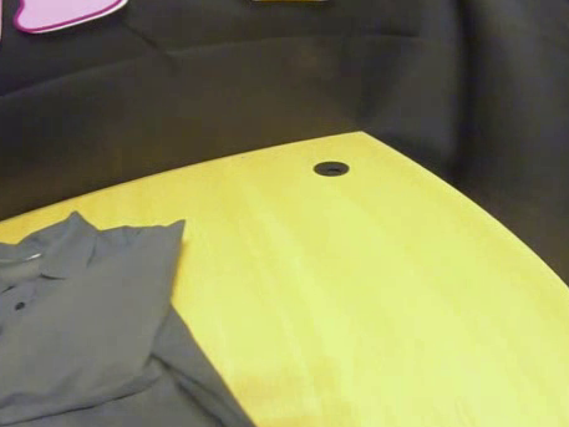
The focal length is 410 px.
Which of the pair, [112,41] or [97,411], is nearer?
[97,411]

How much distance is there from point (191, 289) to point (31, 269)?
23.6 centimetres

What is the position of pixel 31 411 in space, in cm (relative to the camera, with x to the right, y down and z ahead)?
(-18.6, 17.4, 22.6)

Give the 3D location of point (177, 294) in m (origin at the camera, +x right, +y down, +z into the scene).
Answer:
(-0.102, 0.089, 0.368)

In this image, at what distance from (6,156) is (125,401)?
0.490 metres

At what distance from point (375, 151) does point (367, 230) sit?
26.6cm

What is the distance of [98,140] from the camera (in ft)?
1.868

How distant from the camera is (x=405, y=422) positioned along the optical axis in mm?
228

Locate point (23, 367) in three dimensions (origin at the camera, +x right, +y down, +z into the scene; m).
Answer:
(-0.210, 0.144, 0.253)

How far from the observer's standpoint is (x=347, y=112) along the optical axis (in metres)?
0.723

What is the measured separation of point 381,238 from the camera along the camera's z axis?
0.425 m

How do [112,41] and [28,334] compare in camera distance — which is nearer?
[28,334]

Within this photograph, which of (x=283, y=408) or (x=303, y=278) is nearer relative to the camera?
(x=283, y=408)

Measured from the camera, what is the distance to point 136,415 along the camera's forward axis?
236 millimetres

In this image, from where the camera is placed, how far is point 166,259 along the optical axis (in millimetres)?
379

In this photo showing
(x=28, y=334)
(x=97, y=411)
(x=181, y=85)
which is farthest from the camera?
(x=181, y=85)

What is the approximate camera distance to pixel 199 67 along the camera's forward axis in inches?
22.29

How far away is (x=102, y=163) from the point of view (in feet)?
1.964

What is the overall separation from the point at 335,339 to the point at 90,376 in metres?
0.200

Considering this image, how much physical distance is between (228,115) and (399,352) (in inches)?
19.32

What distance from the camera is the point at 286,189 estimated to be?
55.4cm

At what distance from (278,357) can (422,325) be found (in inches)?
4.95

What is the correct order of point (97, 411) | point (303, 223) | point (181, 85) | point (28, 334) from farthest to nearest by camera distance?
point (181, 85), point (303, 223), point (28, 334), point (97, 411)
